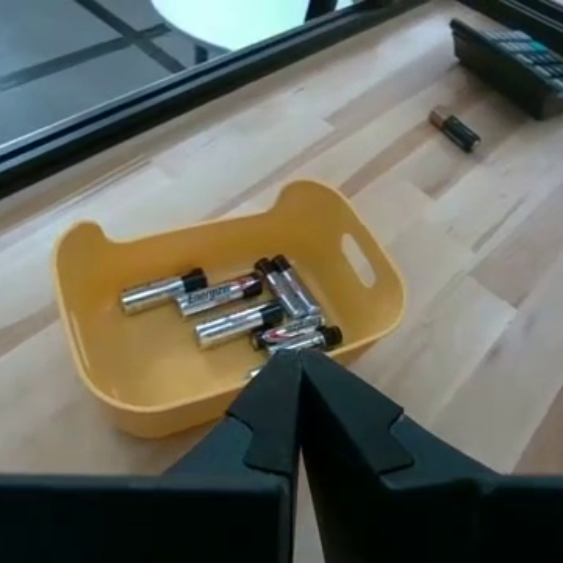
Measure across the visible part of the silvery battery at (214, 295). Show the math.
True size ≈ 4.8 cm
Edge pixels: (178, 307), (260, 282)
Size in pixels = √((260 - 178)² + (307 - 282)²) = 86 px
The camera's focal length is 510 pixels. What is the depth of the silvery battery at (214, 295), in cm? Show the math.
Depth = focal length × true size / size in pixels = 510 × 4.8 / 86 = 28.5 cm
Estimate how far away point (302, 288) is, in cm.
29.0
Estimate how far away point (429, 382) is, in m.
0.280
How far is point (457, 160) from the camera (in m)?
0.405
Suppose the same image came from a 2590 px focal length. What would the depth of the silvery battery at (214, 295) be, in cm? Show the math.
Depth = focal length × true size / size in pixels = 2590 × 4.8 / 86 = 144.6 cm
